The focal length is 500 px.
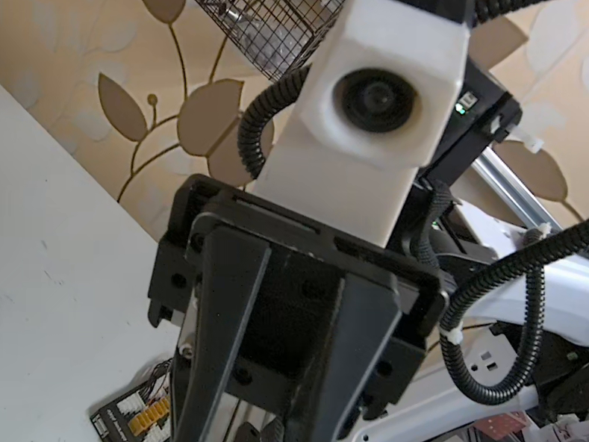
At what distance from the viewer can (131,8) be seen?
2.332ft

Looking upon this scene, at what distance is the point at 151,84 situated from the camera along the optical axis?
0.743m

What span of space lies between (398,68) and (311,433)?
0.278 feet

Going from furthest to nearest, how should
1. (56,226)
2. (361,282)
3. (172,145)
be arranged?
(172,145) → (56,226) → (361,282)

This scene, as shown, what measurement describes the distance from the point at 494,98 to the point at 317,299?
11.8cm

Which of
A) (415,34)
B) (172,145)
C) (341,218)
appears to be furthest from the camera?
(172,145)

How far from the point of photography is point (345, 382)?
137 millimetres

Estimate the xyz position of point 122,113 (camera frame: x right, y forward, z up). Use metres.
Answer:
(-0.275, 0.765, 0.159)

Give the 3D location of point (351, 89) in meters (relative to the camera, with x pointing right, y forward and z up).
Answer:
(0.013, 0.125, 0.030)

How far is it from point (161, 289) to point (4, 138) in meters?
0.580

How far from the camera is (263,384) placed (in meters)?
0.185

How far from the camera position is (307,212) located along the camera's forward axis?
0.596ft

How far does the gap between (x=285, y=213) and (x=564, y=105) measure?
1.984 ft

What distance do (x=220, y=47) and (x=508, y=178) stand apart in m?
0.421

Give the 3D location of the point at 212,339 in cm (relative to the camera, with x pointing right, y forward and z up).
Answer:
(-2.3, 13.6, -3.1)

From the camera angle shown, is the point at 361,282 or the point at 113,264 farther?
the point at 113,264

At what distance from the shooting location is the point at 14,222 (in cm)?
56.3

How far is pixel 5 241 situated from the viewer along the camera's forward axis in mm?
538

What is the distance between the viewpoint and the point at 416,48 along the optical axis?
4.61 inches

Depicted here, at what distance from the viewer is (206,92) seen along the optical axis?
735 mm

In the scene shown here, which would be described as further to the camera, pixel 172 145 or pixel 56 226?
pixel 172 145

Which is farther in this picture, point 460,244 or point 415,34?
point 460,244

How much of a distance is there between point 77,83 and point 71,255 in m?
0.298
